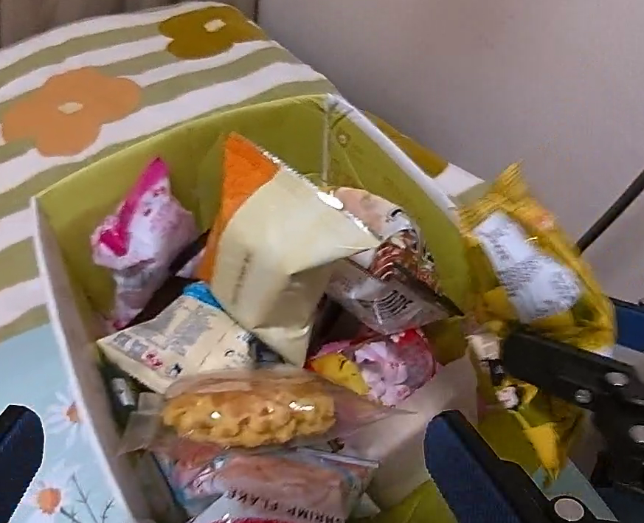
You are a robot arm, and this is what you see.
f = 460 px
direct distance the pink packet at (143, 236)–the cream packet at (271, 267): 115 millimetres.
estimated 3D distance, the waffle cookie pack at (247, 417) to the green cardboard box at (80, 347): 115 millimetres.
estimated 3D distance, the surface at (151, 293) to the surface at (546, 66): 706 millimetres.
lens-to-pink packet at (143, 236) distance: 293 millimetres.
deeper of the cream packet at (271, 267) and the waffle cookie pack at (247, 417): The cream packet.
